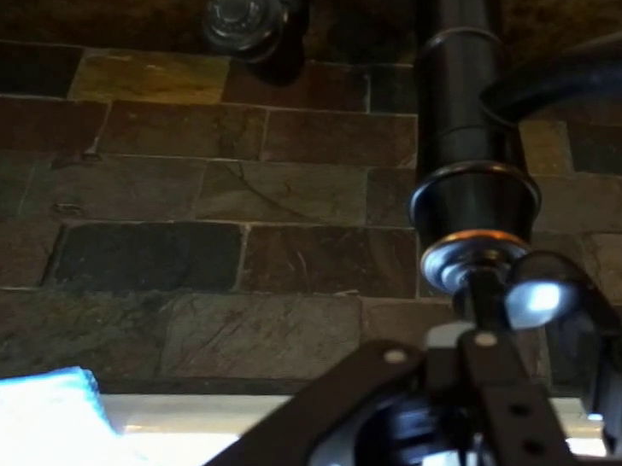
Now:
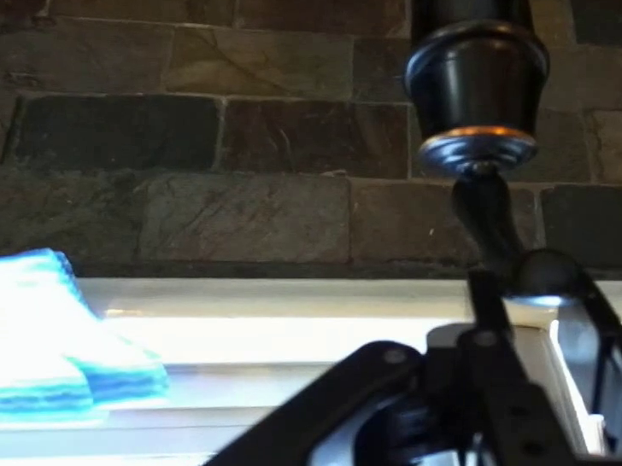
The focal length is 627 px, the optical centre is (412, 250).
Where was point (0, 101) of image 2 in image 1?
[45, 229]
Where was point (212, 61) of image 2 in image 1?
[238, 191]
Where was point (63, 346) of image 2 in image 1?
[81, 463]
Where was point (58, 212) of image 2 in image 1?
[88, 331]
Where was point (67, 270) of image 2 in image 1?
[93, 387]
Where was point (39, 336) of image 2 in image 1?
[60, 452]
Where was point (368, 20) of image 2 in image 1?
[381, 153]
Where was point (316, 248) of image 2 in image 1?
[328, 365]
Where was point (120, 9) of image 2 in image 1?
[159, 147]
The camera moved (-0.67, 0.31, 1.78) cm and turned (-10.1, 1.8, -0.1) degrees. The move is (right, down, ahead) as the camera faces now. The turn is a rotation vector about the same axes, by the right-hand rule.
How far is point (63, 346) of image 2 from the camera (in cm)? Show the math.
Same point in image 1: (81, 463)
Lens distortion: small
With the camera's turn undone = (81, 463) rotated by (10.1, -1.8, 0.1) degrees = (70, 347)
Disparity in x = 70 - 63 = 7 px, too small to triangulate
Estimated depth ≈ 27.1 cm
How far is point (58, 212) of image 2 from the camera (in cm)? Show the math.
Same point in image 1: (88, 331)
Lens distortion: small
With the camera's turn undone = (88, 331) rotated by (10.1, -1.8, 0.1) degrees = (65, 220)
Disparity in y = 220 - 212 = 8 px, too small to triangulate
Estimated depth ≈ 30.4 cm
